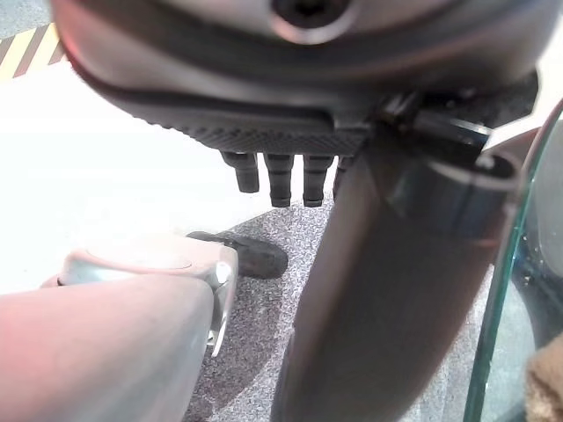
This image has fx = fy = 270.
With point column 70, row 300 as zero, what's the depth of point column 46, row 228, in millimeters? Leave out the unit.
341
Which object lies further away from the lens, point column 207, row 376 or point column 342, row 271?
point column 207, row 376
Check: point column 249, row 62 nearer than 24 millimeters to camera? True or false?
false
Looking at this photo, what's the depth of point column 96, row 87, in millimeters? Leave out the unit.
59
How far away from the viewer does point column 56, row 307 sit, in millimeters? Leave out the unit.
133
How far does point column 56, row 307 sit from point column 46, row 228, in millimeters? Leave out the unit.
486
